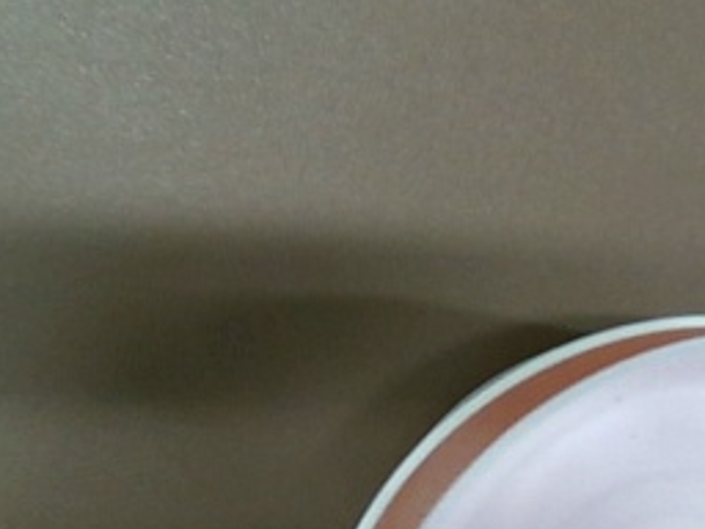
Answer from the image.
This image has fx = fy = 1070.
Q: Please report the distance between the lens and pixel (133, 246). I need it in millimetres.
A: It's 185 mm away.
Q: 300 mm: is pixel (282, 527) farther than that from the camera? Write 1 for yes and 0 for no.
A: 0
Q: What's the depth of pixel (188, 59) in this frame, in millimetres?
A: Estimated at 183 mm.
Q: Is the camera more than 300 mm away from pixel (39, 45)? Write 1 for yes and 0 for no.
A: 0
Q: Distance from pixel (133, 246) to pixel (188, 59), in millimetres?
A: Around 33 mm.
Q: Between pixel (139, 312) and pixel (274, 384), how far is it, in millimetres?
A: Estimated: 26 mm.
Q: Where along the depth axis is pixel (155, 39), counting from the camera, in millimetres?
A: The camera is 182 mm from pixel (155, 39).
